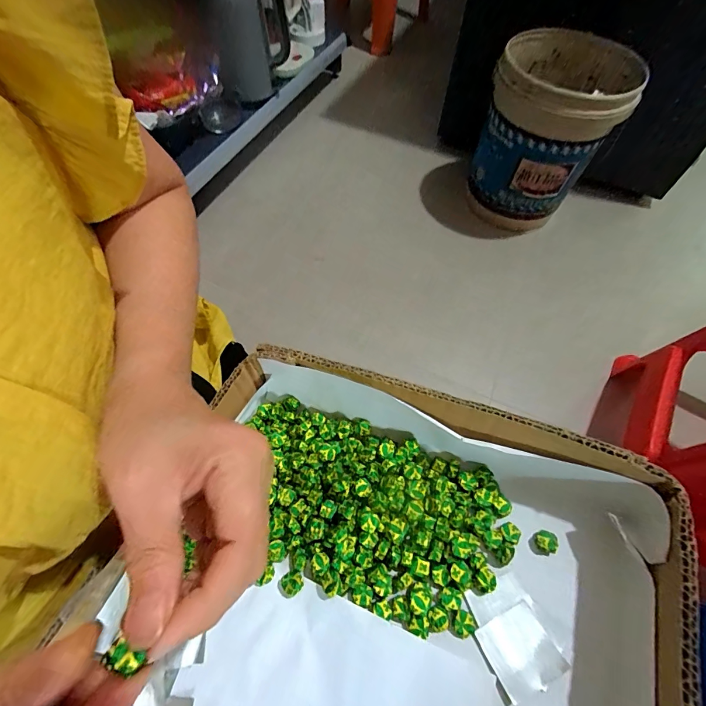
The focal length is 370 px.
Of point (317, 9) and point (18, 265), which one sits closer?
point (18, 265)

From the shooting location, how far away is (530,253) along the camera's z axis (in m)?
0.88

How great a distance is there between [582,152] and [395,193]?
42.1cm

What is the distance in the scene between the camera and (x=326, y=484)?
258mm

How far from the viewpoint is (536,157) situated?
74.0cm

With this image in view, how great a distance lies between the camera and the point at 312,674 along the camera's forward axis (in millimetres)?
207

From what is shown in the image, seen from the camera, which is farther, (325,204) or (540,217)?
(325,204)

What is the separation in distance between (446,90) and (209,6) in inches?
25.17

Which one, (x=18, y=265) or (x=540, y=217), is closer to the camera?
(x=18, y=265)

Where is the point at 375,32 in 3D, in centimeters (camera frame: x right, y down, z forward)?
(8.8, -125.7, 143.7)

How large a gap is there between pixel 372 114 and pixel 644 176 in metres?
0.83

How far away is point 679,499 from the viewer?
0.626 ft

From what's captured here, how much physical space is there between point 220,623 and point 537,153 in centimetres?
88.2

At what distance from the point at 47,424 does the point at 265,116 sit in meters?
1.11

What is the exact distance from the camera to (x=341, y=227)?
3.064 feet

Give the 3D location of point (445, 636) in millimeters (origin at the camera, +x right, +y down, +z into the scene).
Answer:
(53, 162, 210)

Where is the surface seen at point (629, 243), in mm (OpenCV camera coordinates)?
(655, -260, 868)

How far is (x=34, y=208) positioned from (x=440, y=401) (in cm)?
22.2

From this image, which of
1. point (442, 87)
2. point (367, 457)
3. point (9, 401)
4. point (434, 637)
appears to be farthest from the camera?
point (442, 87)

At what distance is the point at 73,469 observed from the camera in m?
0.16

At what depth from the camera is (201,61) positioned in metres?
0.79

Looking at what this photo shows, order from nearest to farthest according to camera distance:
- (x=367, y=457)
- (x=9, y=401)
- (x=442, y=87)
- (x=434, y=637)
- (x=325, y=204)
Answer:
1. (x=9, y=401)
2. (x=434, y=637)
3. (x=367, y=457)
4. (x=325, y=204)
5. (x=442, y=87)

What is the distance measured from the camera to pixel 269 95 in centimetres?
97.7
